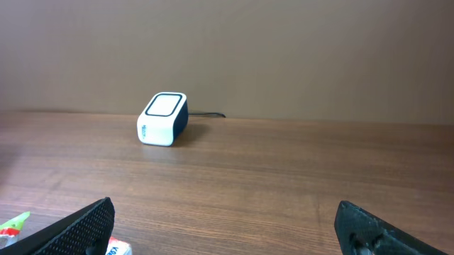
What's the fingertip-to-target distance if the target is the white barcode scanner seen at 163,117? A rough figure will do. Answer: about 43 cm
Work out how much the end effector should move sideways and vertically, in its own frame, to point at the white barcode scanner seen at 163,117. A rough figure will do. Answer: 14 cm to the left, 12 cm down
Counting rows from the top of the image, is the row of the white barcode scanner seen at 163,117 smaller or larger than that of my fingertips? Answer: smaller
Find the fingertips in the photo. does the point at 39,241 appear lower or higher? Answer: lower
